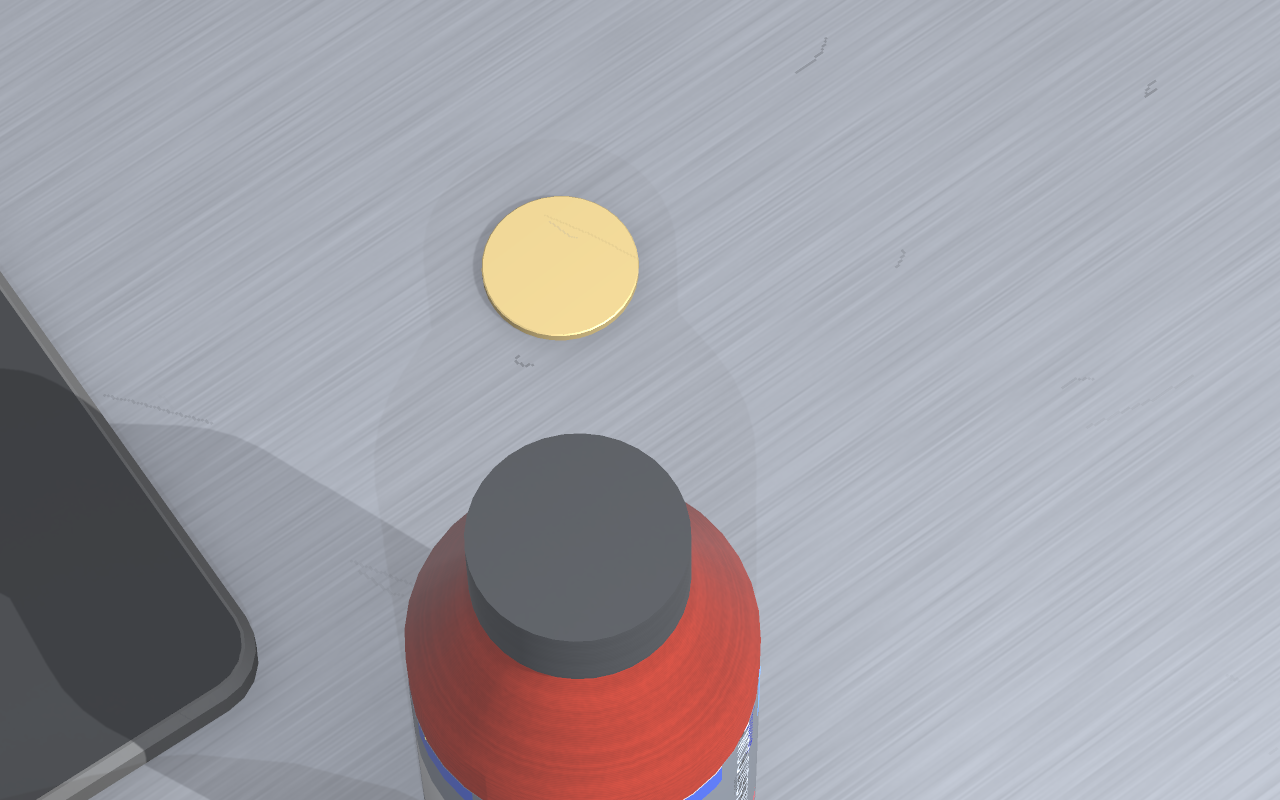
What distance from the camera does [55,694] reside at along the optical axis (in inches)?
28.67

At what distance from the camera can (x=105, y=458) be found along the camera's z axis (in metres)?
0.745

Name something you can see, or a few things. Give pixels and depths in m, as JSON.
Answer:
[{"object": "bottle", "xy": [584, 638], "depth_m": 0.622}]

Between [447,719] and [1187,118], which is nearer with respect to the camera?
[447,719]

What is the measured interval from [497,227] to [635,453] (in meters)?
0.142

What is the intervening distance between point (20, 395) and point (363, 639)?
6.7 centimetres

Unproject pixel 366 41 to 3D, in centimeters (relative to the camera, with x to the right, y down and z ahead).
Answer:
(-4.5, -5.9, 78.6)

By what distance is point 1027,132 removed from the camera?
2.552 feet

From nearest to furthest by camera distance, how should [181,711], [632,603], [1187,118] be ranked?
[632,603] → [181,711] → [1187,118]

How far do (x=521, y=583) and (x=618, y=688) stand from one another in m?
0.023

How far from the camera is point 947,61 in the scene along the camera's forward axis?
30.86 inches

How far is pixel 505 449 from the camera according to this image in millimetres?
754

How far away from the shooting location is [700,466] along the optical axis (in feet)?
2.470

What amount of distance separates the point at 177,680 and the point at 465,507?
5.5 cm

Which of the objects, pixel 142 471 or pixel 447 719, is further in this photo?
pixel 142 471

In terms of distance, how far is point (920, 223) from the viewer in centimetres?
77.1

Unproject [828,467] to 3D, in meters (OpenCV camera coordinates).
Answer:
(0.030, 0.011, 0.753)

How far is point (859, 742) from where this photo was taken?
733mm
